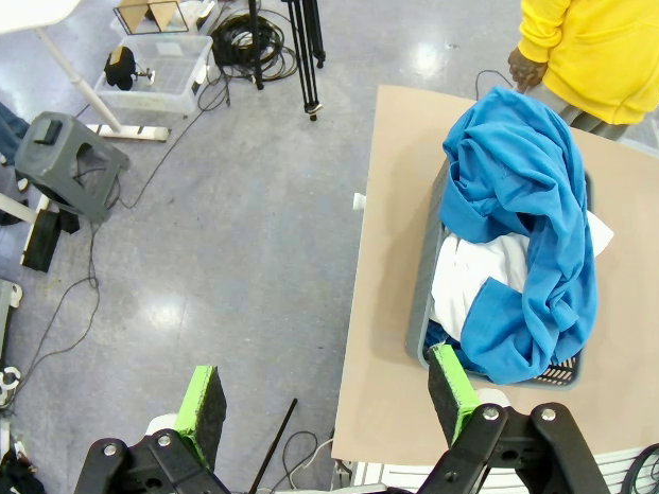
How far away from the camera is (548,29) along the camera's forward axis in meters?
0.638

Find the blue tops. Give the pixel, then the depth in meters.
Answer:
[514, 194], 0.357 meters

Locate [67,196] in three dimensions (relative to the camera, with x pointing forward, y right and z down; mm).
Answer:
(1211, -994, -192)

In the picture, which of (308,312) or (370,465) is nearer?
(370,465)

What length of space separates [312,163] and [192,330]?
80.5cm

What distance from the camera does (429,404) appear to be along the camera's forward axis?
0.497 m

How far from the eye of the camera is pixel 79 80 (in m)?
1.131

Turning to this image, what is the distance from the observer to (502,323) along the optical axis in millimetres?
368

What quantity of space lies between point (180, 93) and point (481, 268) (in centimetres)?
165.6

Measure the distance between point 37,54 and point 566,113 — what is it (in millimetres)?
2943

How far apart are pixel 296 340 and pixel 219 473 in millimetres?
610

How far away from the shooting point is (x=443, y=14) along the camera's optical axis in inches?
68.79

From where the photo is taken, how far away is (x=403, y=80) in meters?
1.630

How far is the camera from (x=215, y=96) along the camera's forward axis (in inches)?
63.45

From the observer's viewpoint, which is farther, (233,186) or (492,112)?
(233,186)

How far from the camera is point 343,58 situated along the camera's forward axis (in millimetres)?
1658

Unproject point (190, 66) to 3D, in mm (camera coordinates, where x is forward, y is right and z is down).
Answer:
(1638, -675, -877)

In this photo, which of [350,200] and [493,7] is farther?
[493,7]
